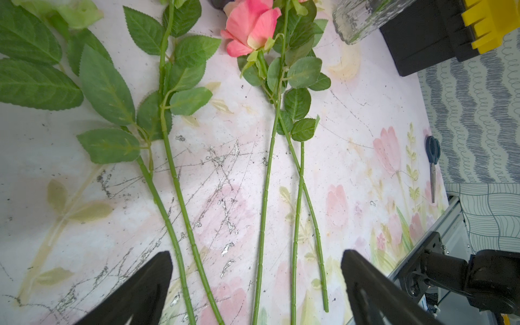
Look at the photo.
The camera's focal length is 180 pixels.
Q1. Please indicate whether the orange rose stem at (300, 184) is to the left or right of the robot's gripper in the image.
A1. right

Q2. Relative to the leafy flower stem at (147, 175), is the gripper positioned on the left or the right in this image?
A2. right

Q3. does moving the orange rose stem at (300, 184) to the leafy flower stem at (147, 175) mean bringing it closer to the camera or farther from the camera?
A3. closer

